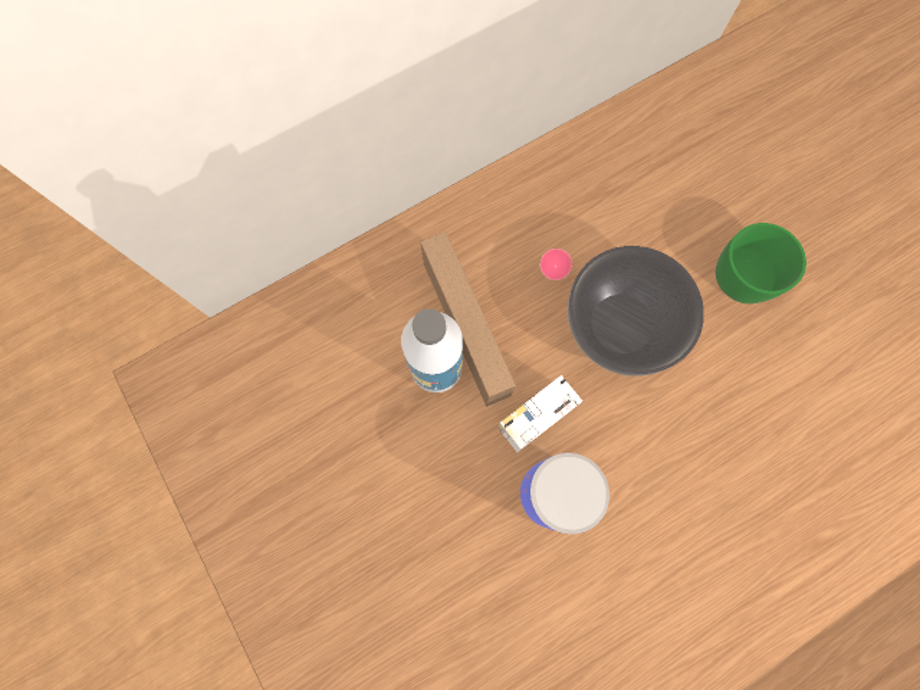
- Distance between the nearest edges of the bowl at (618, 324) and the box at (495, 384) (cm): 8.3
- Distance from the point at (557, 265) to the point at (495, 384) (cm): 16.8
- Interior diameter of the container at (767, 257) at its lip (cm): 7.9
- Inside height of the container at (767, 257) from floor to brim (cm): 5.1
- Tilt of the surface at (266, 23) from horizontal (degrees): 90
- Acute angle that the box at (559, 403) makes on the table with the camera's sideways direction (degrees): 37
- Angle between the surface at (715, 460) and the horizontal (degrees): 0
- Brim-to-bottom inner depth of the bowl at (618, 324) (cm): 6.0
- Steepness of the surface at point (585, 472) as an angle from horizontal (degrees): 1
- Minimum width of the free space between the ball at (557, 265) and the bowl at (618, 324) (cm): 2.1
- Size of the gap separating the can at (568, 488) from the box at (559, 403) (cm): 2.2
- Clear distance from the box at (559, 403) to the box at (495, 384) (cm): 1.9
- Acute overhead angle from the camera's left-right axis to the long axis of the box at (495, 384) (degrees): 67
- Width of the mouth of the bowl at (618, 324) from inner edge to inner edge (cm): 13.8
